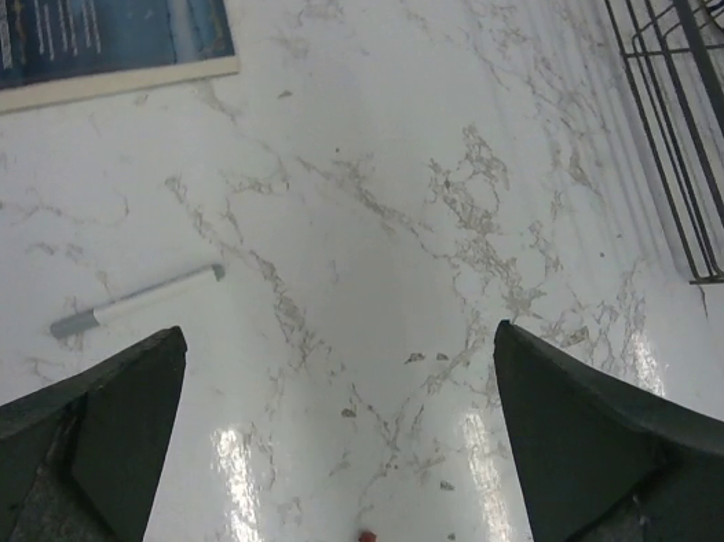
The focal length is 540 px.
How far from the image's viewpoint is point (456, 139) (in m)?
0.438

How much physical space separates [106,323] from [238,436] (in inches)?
4.80

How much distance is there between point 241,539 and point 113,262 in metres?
0.212

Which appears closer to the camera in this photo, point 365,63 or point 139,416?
point 139,416

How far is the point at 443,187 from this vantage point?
0.428 meters

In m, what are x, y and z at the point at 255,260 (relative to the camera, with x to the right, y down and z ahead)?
(-0.079, -0.008, 0.396)

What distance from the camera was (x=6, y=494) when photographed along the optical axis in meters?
0.070

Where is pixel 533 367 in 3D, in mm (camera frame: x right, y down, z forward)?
(38, 22, 121)

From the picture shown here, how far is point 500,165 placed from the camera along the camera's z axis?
0.438 meters

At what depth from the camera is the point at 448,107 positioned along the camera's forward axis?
0.443 m

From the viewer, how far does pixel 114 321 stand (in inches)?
14.71

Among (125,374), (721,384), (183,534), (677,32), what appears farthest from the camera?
(677,32)

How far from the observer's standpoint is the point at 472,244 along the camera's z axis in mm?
421

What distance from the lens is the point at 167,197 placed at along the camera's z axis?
1.302ft

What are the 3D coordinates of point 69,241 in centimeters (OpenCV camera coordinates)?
(-21.1, -2.1, 38.1)

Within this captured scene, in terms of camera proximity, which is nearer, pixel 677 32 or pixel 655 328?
pixel 655 328

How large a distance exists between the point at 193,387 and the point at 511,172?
0.965 ft

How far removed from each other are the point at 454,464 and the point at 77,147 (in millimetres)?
362

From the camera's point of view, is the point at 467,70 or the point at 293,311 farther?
the point at 467,70

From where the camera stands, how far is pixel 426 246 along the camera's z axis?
1.364 ft

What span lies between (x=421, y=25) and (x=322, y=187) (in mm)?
170

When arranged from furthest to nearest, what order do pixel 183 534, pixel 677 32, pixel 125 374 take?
pixel 677 32, pixel 183 534, pixel 125 374

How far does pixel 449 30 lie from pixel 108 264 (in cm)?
33.4
